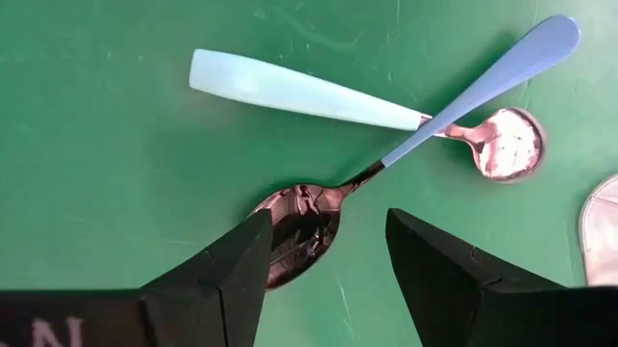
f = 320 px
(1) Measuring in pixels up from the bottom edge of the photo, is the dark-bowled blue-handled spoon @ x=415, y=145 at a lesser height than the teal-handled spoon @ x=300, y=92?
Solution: Yes
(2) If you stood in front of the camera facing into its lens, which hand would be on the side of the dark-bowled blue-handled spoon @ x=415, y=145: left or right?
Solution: Left
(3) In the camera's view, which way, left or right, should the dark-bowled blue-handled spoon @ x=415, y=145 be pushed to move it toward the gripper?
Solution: Left
